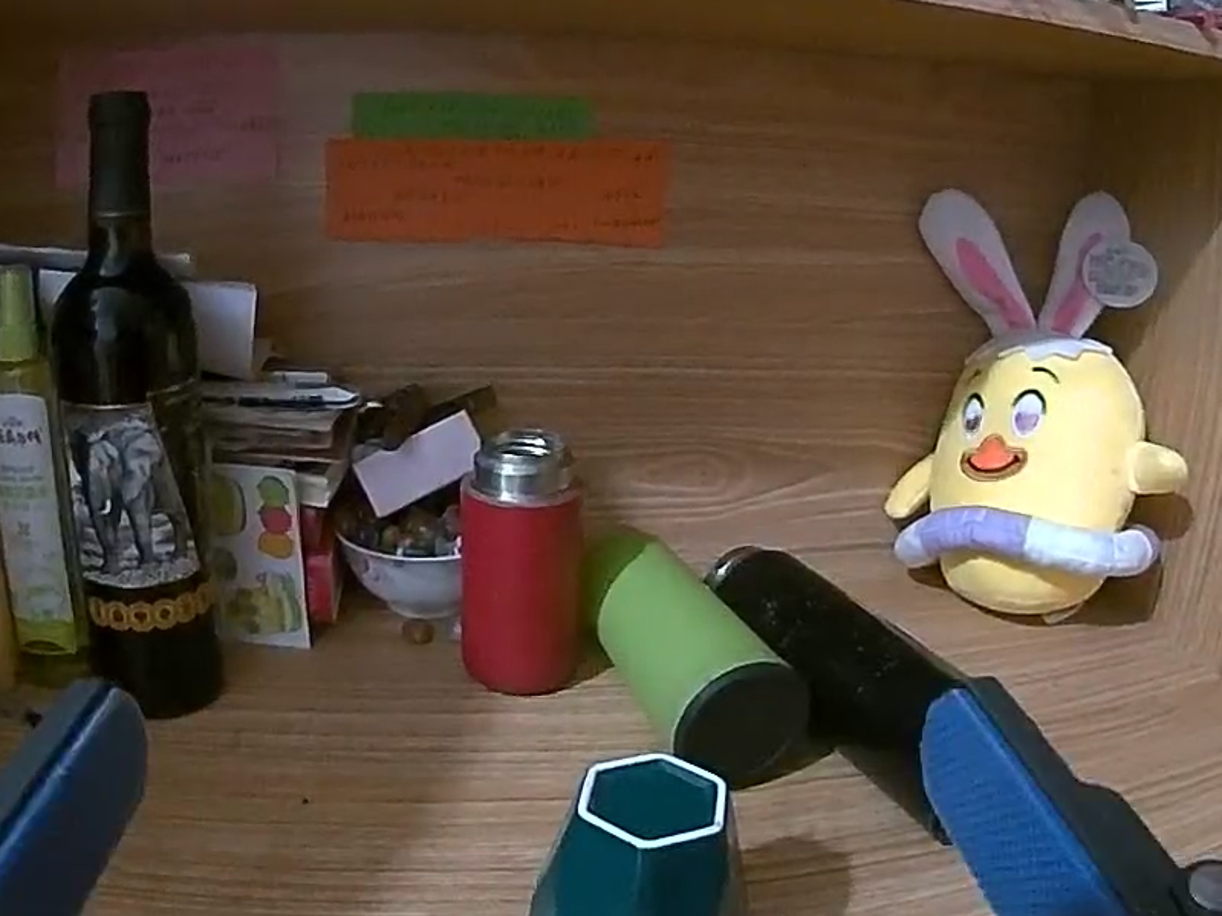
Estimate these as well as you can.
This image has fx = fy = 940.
(1) If every pixel's x is replaced by image width minus x, does the yellow plush chick then sit to the right or left of the dark green faceted cup?
Solution: left
(2) Stretching a string straight from the camera to each, which of the dark green faceted cup or the green bottle at x=31, y=483 needs less string?
Solution: the dark green faceted cup
(3) Is it wrong to say that the green bottle at x=31, y=483 sits left of the dark green faceted cup from the camera's point of view?
Solution: no
(4) If I crop a thin strip at a time from the left side, which of the green bottle at x=31, y=483 or the red flask stays in the picture longer?
Solution: the red flask
(5) Ranking the objects by how close they appear to the image's bottom edge, closest first, does the green bottle at x=31, y=483 rank above the dark green faceted cup?
Solution: no
(6) Compared with the dark green faceted cup, does the yellow plush chick need the focus ring turned more toward minimum focus?
Solution: no
